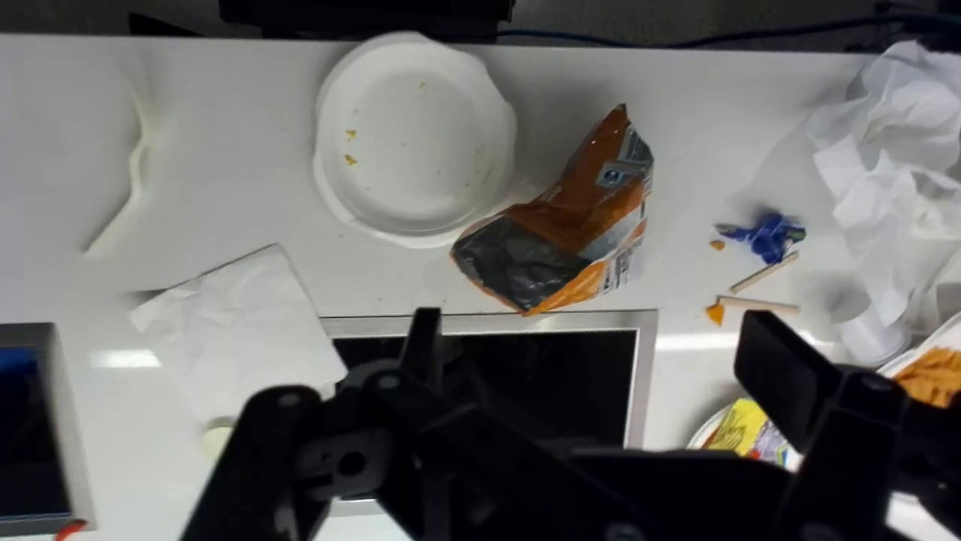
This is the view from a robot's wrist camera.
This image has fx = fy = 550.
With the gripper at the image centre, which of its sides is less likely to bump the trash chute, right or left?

left

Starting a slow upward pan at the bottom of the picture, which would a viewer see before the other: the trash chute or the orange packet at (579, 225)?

the trash chute

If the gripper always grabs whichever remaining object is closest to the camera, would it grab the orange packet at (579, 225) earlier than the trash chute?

yes

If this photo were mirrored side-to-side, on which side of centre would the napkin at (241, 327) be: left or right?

right

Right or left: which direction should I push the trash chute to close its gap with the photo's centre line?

left

